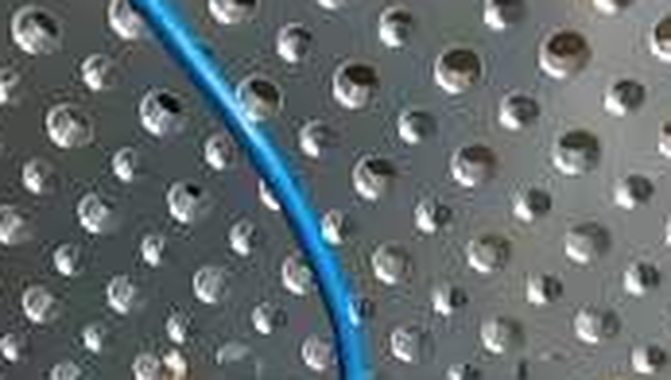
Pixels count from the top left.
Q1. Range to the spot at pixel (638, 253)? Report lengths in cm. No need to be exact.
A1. 24

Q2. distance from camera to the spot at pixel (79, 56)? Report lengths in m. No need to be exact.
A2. 0.23

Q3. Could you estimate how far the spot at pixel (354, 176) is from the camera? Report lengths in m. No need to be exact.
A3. 0.24

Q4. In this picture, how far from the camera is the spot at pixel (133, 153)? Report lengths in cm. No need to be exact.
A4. 24

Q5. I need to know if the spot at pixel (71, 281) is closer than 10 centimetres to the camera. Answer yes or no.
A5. no

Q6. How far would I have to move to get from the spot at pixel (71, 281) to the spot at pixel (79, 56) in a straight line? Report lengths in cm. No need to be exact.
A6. 5

